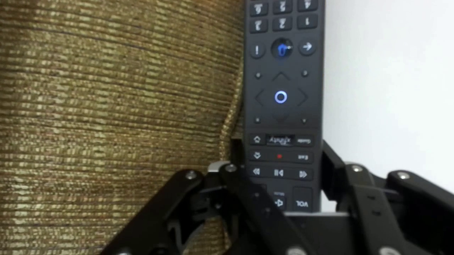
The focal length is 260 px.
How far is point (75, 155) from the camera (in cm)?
13.1
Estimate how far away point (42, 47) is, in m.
0.13
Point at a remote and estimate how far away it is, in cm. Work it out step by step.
Pixel: (284, 22)
Opposite edges: (244, 104), (322, 106)
Size in pixels = sqrt((322 - 244)**2 + (106 - 104)**2) = 78 px
True size ~ 4.0 cm
Distance = focal length * true size / size in pixels = 260 * 4.0 / 78 = 13.3 cm
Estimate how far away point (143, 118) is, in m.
0.14
